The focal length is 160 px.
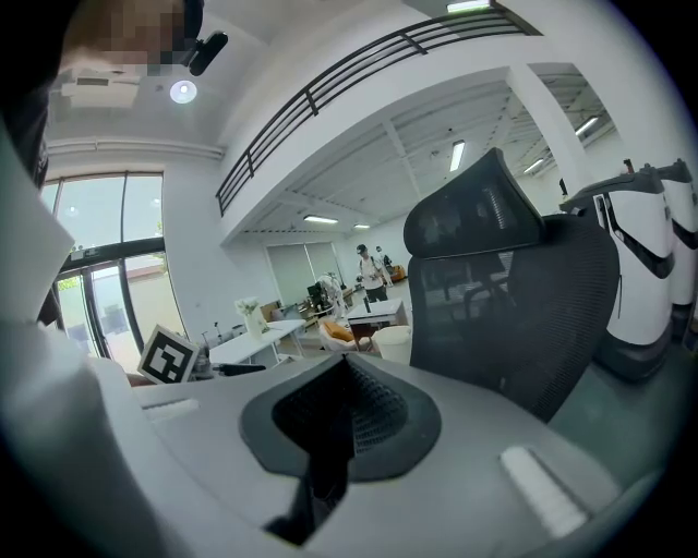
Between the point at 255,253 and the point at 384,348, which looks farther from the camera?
the point at 255,253

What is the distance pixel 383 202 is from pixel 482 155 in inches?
110.41

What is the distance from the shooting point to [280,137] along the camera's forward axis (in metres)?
1.989

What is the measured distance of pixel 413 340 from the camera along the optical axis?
0.513 m

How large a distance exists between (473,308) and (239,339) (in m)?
1.385

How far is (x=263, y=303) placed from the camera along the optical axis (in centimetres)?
381.7

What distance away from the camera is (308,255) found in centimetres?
550.0

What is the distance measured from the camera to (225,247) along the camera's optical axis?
326.9 cm

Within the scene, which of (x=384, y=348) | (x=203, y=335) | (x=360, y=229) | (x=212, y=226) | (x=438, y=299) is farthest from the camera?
(x=360, y=229)

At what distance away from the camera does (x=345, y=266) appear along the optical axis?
6.551 metres

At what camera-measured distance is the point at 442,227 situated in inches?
13.52

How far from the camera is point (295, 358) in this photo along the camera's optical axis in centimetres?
126.2

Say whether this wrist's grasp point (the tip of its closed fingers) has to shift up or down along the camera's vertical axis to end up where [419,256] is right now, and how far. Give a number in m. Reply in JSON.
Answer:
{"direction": "up", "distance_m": 0.105}

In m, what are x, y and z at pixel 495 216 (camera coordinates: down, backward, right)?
(-0.091, -0.198, 0.234)

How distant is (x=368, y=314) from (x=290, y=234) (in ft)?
13.601

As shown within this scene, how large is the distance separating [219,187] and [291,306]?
3.273 metres

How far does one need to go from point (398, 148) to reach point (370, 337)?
263.5cm

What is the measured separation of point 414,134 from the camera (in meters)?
1.899

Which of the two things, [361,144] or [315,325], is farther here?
[315,325]

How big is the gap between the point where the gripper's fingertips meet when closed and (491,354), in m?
0.330

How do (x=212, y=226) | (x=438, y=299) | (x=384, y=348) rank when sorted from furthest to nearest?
(x=212, y=226) → (x=384, y=348) → (x=438, y=299)

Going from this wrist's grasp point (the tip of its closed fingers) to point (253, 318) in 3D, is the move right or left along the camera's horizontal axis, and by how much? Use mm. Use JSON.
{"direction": "left", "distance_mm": 556}

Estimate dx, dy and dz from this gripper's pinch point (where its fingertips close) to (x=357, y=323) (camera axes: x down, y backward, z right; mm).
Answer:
(493, -1700, 137)

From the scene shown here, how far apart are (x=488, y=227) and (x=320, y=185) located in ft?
10.174

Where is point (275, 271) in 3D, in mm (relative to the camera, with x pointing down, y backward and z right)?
(-71, -4347, -1929)

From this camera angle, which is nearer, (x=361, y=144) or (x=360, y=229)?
(x=361, y=144)

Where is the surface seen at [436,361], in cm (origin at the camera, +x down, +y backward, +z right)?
(24.6, -40.2, 25.8)
